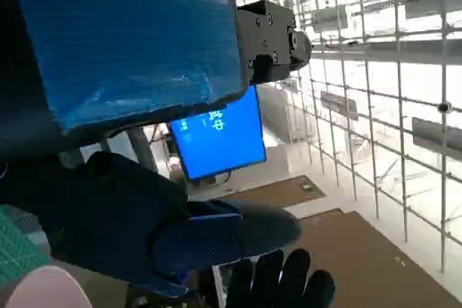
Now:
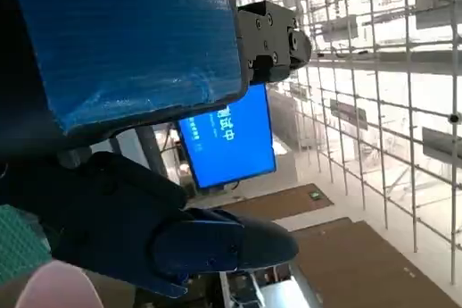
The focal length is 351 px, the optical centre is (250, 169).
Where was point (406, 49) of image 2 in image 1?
[395, 39]
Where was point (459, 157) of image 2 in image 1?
[449, 146]
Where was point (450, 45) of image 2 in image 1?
[440, 35]
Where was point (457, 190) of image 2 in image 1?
[447, 179]
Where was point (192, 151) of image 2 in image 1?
[181, 143]
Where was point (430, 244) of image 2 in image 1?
[420, 233]
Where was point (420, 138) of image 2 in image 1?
[410, 128]
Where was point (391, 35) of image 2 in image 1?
[381, 25]
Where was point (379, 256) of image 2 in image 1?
[371, 246]
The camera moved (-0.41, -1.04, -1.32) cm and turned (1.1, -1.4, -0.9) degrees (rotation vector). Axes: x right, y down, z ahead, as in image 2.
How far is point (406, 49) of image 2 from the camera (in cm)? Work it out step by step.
Same point in image 1: (395, 39)
Lens distortion: small
Corrected for the turn = (395, 39) rotated by (-1.1, 1.4, 0.9) degrees = (406, 48)
Disparity in y = 48 − 49 = -1 px, too small to triangulate
Estimated depth ≈ 319.3 cm
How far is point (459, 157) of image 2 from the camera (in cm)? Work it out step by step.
Same point in image 1: (449, 146)
Lens distortion: small
Corrected for the turn = (449, 146) rotated by (-1.1, 1.4, 0.9) degrees = (461, 156)
Disparity in x = 461 − 459 = 2 px, too small to triangulate
Estimated depth ≈ 285.8 cm
